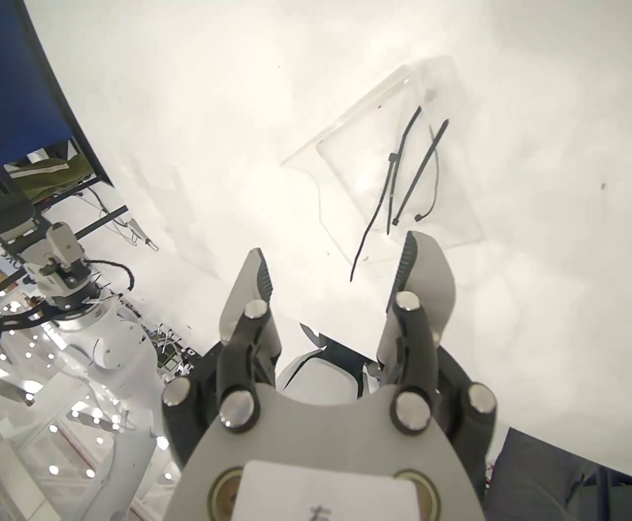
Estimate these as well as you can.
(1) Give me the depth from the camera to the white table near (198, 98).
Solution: Approx. 19.8 centimetres.
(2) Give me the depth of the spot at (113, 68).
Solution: Approx. 22.2 centimetres.
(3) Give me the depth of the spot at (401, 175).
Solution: Approx. 15.9 centimetres.
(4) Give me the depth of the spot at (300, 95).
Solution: Approx. 15.7 centimetres.
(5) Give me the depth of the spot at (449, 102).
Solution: Approx. 12.3 centimetres.
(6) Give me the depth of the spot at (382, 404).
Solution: Approx. 6.0 centimetres.
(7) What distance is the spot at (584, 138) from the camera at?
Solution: Approx. 10.5 centimetres.
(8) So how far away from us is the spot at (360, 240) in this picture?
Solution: Approx. 21.1 centimetres.
